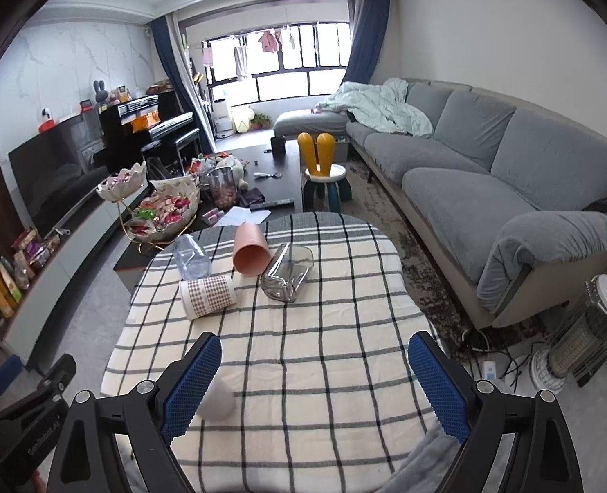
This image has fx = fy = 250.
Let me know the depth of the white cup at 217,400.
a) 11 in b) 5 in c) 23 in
a
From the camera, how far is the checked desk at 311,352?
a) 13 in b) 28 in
a
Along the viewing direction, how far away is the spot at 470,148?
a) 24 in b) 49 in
b
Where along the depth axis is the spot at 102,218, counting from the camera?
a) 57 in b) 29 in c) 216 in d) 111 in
a
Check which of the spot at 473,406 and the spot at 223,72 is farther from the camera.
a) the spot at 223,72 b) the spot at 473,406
a
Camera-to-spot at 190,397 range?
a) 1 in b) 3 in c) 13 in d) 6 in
b
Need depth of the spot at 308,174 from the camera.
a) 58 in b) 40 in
a
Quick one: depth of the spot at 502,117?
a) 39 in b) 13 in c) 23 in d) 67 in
a
